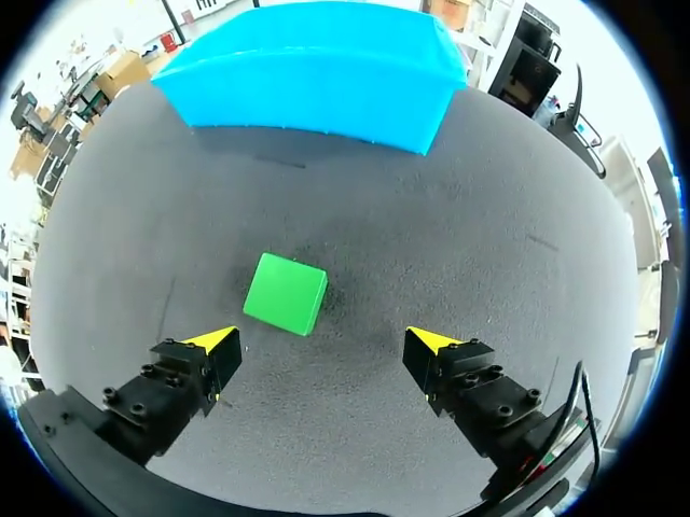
Q1. Estimate, in the real 3D scene, the distance from the spot at column 285, row 403 to the spot at column 375, row 123.
A1. ~17.7 cm

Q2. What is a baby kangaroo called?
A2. A joey

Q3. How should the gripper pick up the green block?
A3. Center the open fingers on either side of the block, then close them gently until it is held firmly.

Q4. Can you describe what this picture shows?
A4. A fisheye view from a gripper shows its two black, yellow-tipped fingers open over a dark grey surface with a green block and a bright blue bin, and a cluttered room behind.

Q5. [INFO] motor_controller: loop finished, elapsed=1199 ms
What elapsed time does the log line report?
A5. The log line reports an elapsed time of 1199 ms.

